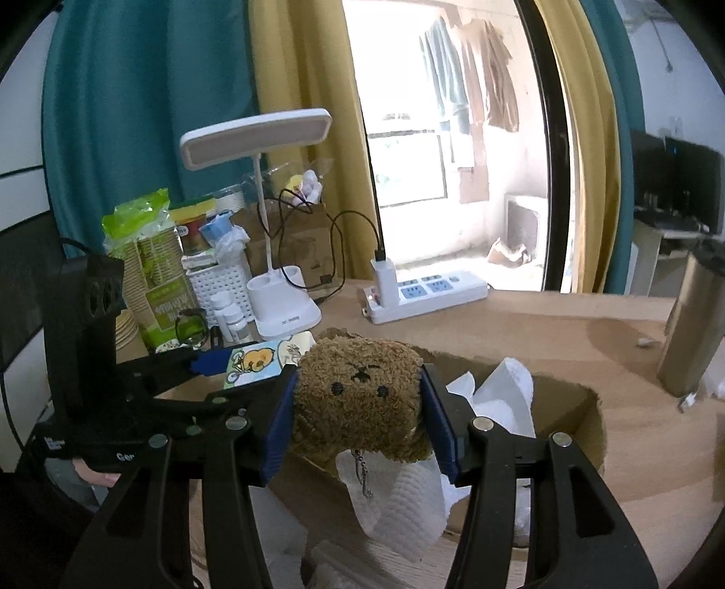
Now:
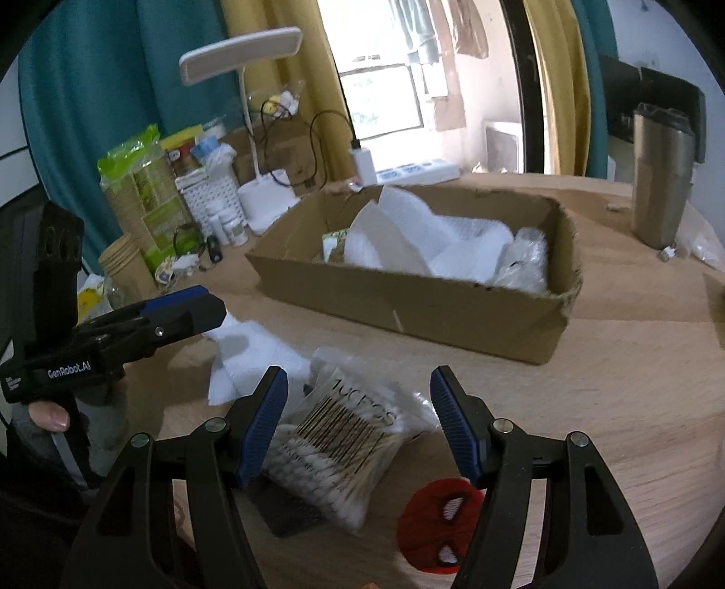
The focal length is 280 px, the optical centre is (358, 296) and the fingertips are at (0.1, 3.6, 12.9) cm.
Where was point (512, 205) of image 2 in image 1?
[551, 390]
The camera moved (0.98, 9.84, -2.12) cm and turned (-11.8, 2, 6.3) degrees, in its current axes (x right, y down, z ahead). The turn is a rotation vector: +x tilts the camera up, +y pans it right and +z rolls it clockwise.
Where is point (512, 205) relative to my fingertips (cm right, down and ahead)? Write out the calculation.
In image 1: (551, 390)
Lens distortion: too large to triangulate
Estimated depth ~ 20.7 cm
Right of the camera ~ 13.4 cm
Down from the camera ~ -7.8 cm
Offset = (right, down, depth) - fingertips = (13.4, -7.8, 20.7) - (0.1, 3.6, 12.9) = (13.3, -11.4, 7.8) cm
Is that point where the fingertips would close? no
